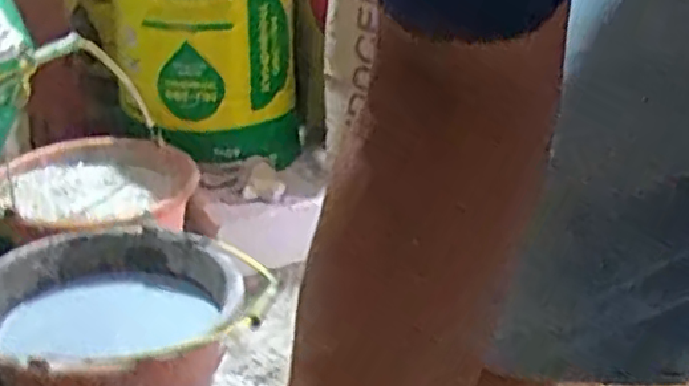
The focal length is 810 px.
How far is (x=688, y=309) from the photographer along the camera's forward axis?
56.0 cm

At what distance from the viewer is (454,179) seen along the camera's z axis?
1.108 ft

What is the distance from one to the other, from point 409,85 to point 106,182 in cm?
90.2

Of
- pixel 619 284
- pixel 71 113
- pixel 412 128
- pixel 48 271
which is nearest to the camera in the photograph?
pixel 412 128

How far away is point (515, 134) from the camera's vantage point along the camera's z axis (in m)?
0.34

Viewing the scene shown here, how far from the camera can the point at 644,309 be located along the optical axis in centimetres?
55.6

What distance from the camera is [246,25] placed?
1207 millimetres

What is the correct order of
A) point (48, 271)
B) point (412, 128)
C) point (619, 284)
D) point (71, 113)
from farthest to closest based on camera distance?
point (71, 113)
point (48, 271)
point (619, 284)
point (412, 128)

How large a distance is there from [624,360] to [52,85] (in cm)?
103.7

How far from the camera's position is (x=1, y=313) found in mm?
906

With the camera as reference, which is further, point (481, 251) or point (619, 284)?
point (619, 284)

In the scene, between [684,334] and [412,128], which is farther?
[684,334]

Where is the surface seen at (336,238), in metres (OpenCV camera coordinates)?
(-0.003, 0.019, 0.334)

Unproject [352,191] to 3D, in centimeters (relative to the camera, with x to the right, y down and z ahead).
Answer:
(0.3, 0.0, 33.4)

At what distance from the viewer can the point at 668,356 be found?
0.58 m

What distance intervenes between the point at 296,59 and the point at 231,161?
0.689 feet

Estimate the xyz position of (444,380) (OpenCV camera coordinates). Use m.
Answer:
(0.042, 0.079, 0.337)

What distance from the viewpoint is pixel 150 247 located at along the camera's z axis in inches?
38.72

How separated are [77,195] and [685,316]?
2.736ft

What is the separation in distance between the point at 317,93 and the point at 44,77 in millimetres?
450

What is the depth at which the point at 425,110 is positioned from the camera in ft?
1.09
